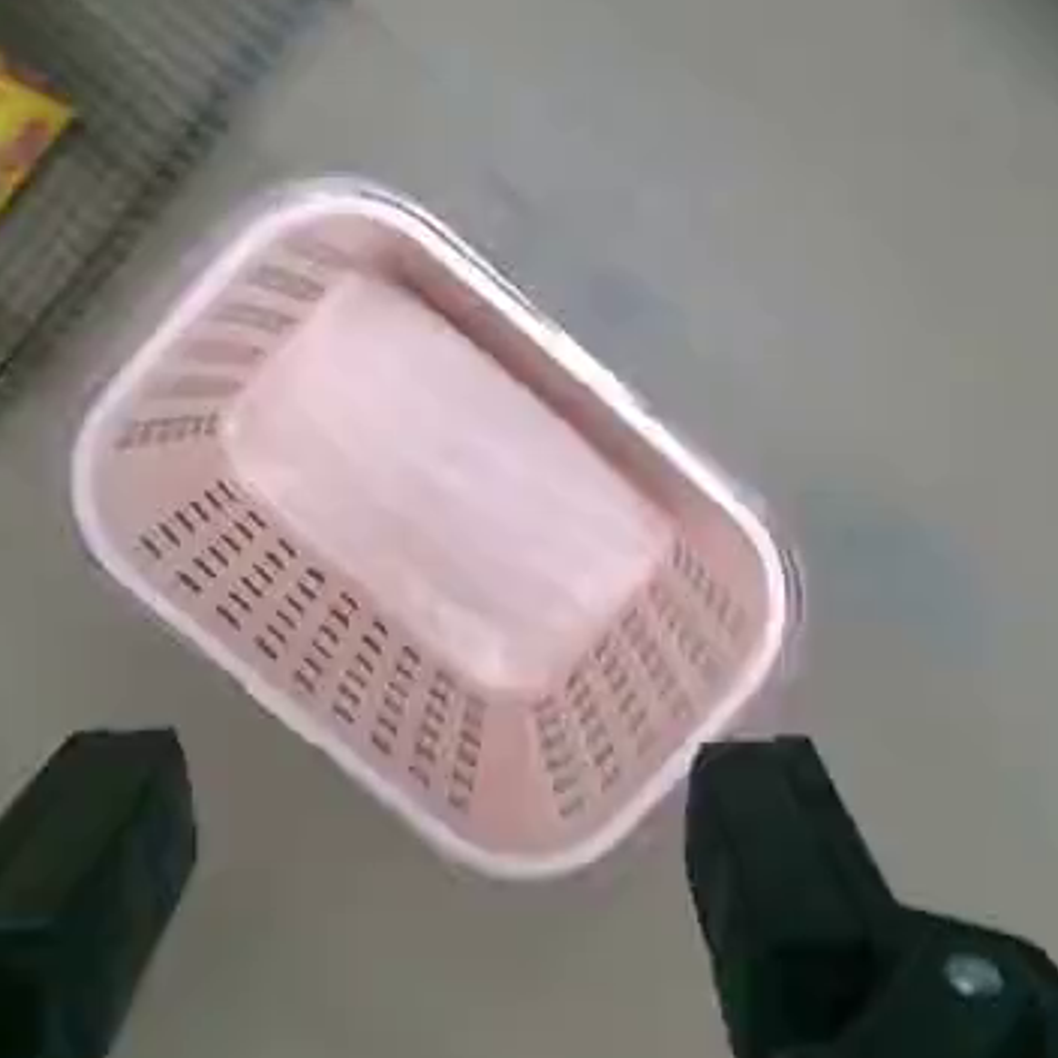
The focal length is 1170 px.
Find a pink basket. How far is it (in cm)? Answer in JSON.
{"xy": [359, 473], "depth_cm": 64.0}
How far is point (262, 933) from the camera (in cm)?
66.0
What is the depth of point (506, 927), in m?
0.67
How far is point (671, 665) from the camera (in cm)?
55.1
